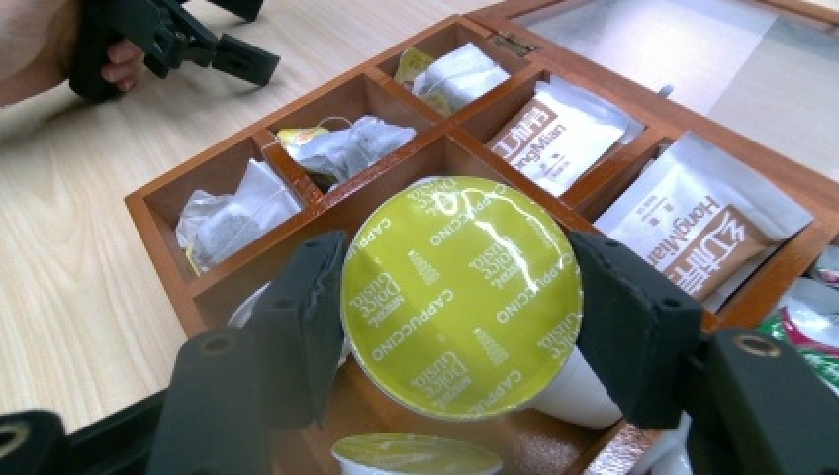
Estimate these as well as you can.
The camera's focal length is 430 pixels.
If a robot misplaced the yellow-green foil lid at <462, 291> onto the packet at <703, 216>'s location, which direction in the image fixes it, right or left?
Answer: left
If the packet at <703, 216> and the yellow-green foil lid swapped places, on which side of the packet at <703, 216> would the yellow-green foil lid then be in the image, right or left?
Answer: right
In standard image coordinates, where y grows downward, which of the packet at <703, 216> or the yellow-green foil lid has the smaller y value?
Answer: the packet
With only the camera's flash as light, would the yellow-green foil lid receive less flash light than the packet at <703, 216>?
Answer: no
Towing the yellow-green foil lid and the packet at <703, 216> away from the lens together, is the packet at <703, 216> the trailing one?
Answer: no
